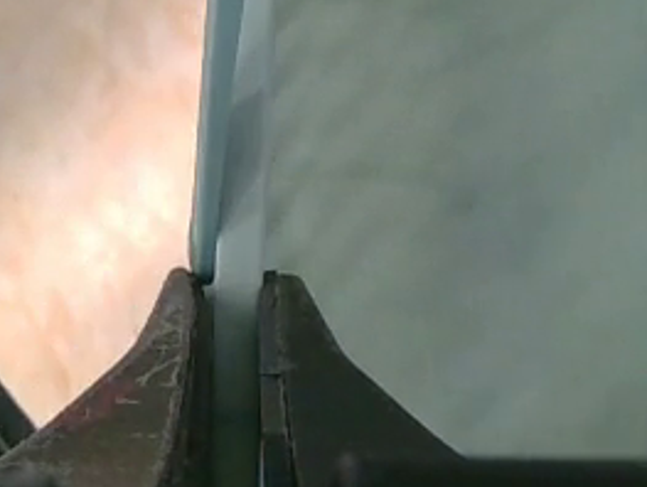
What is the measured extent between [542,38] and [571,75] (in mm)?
17

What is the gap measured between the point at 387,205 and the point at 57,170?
8.08 inches

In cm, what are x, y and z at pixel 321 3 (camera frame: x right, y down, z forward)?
(-0.1, -8.5, 33.7)

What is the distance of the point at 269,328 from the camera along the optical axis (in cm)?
11.9

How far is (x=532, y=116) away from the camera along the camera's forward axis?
0.350 metres

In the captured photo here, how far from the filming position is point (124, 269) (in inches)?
18.01

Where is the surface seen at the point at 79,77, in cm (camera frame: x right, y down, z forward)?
(-12.2, -8.3, 47.4)

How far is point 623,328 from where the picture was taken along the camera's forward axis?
0.354 metres

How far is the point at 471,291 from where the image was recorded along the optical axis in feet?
1.127

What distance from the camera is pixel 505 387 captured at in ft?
1.123

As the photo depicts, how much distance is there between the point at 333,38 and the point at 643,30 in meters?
0.116

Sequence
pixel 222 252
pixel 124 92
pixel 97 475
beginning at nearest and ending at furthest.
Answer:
pixel 97 475
pixel 222 252
pixel 124 92

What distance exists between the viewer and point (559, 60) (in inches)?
13.88

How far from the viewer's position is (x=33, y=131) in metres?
0.480

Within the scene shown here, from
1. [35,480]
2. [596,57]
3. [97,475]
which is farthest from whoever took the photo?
[596,57]

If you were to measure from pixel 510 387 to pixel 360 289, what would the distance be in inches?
2.46

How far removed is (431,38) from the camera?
0.345 m

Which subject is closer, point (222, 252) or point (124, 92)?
point (222, 252)

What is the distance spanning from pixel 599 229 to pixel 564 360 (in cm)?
4.8

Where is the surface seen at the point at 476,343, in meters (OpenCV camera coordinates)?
(0.053, 0.034, 0.342)

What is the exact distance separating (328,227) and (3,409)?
0.228m

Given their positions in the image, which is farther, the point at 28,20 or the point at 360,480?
the point at 28,20
